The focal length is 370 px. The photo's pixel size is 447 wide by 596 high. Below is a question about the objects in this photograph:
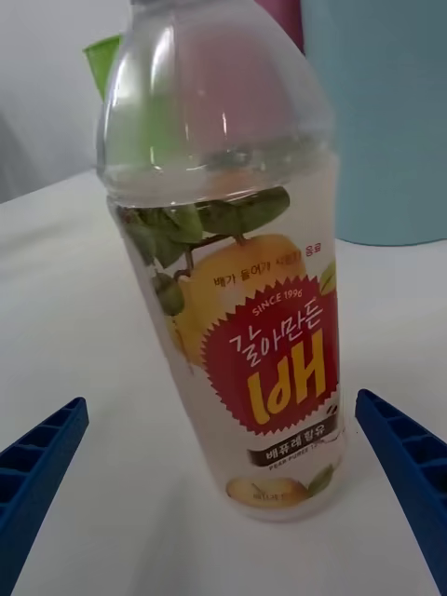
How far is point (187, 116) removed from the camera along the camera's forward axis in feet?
0.27

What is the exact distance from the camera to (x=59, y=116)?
102.1cm

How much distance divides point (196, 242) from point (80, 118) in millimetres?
1050

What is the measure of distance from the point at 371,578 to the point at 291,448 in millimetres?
56

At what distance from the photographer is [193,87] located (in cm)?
8.0

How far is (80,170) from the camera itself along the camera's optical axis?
3.593 feet

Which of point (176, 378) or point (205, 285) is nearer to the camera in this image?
point (205, 285)

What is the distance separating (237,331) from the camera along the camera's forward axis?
0.10 m

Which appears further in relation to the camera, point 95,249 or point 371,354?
point 95,249

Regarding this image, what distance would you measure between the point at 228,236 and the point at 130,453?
158 mm

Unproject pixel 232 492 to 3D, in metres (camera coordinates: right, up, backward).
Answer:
(0.005, -0.080, -0.152)

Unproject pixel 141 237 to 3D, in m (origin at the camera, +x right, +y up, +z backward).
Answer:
(-0.020, 0.016, -0.092)

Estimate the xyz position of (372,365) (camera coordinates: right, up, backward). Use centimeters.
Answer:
(9.1, -3.9, -21.7)

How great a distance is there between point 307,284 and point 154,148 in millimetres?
52

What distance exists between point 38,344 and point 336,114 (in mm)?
314

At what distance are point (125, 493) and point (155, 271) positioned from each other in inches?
5.30

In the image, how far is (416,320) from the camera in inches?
9.52

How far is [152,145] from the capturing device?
0.08 meters

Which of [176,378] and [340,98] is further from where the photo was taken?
[340,98]

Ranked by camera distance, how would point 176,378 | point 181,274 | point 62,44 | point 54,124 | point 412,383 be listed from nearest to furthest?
point 181,274
point 176,378
point 412,383
point 62,44
point 54,124

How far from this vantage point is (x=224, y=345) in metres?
0.10

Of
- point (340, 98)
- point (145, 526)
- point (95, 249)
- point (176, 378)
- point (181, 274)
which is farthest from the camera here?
point (95, 249)

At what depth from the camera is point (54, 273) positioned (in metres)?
0.44
